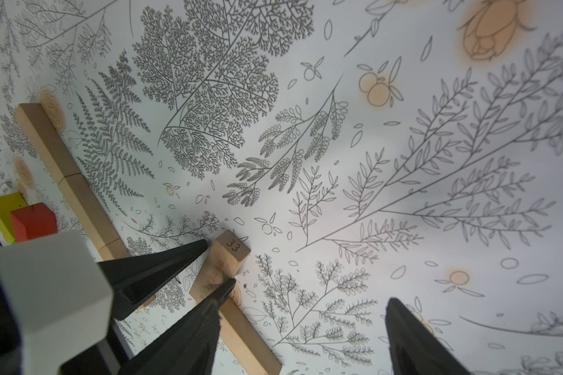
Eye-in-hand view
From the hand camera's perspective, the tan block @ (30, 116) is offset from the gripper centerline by 1.6 in up.
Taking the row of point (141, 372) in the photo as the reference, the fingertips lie above it.
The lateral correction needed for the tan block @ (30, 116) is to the left.
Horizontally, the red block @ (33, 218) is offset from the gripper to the left.
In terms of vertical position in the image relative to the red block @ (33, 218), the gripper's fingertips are further down.
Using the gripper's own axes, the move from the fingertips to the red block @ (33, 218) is 13.4 in left, 3.2 in down and 6.8 in forward.
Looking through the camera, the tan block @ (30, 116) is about 8.8 in away.
